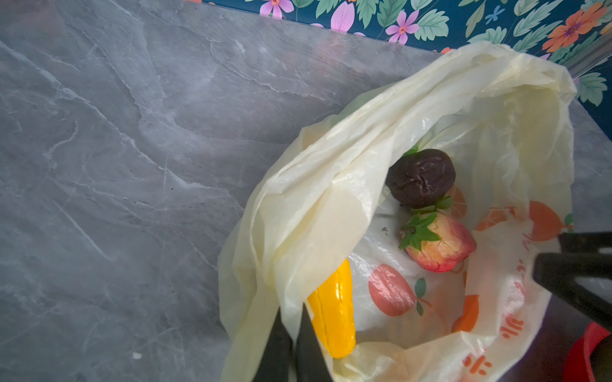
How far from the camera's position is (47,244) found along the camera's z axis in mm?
157

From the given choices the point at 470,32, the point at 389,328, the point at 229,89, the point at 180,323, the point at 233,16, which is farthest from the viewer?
the point at 470,32

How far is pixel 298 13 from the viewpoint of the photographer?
0.359 m

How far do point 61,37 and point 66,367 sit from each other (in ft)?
0.986

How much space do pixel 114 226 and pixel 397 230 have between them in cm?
26.0

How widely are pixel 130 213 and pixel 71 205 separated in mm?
43

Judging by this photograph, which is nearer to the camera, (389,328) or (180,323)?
(180,323)

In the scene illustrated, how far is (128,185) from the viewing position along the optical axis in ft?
0.613

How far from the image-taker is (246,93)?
0.259 m

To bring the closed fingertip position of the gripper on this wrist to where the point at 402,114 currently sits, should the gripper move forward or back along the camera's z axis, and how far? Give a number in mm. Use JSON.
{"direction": "forward", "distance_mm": 31}

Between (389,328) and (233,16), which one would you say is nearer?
(389,328)

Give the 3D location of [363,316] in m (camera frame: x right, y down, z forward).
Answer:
(0.060, 0.101, 0.186)

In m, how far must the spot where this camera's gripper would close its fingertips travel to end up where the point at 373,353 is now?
0.121

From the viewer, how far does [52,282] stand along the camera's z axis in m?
0.149

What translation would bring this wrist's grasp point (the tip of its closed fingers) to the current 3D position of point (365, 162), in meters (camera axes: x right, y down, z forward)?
(0.034, -0.064, 0.008)

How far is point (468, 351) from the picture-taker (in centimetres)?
16.1

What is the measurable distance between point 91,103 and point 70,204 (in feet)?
0.329

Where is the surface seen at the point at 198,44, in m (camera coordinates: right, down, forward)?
(-0.124, -0.179, 0.275)

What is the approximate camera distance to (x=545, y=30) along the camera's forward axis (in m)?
0.442

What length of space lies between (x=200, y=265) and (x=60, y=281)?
0.092m

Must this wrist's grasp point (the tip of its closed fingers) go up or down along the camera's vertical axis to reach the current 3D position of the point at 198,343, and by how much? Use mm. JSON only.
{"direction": "down", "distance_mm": 51}

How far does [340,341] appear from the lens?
5.77 inches

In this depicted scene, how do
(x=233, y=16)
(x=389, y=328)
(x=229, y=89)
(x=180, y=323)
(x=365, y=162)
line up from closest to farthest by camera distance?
(x=365, y=162)
(x=180, y=323)
(x=389, y=328)
(x=229, y=89)
(x=233, y=16)

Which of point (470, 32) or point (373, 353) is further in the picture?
point (470, 32)

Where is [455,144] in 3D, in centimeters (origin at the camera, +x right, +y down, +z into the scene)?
(18.1, -5.1, 24.1)

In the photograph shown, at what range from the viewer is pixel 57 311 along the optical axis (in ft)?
0.473

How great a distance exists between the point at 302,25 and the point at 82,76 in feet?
0.984
